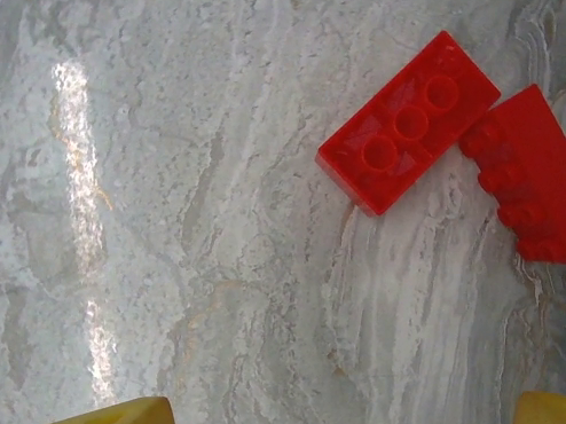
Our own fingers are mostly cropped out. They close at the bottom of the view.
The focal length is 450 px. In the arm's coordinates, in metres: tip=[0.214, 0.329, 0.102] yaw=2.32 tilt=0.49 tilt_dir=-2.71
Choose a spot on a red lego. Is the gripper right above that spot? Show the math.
Red lego: pixel (406, 126)
Where the gripper would land: (310, 342)
Offset right in the image ≈ 0.034 m
Offset up in the image ≈ 0.079 m
Image right, in the arm's axes = (cos(yaw), sin(yaw)) = (cos(2.32), sin(2.32)) = (-0.681, 0.732)
Image up, in the arm's axes = (-sin(yaw), cos(yaw)) = (-0.732, -0.681)
Move = offset right × image right + offset up × image up = 0.034 × (-0.681, 0.732) + 0.079 × (-0.732, -0.681) = (-0.081, -0.029) m
Goal = tip + move = (0.214, 0.329) + (-0.081, -0.029) = (0.133, 0.300) m
Length of the move = √((-0.081)² + (-0.029)²) = 0.086 m
Lined up (within 0.02 m)? 0.086 ≥ 0.02, so no
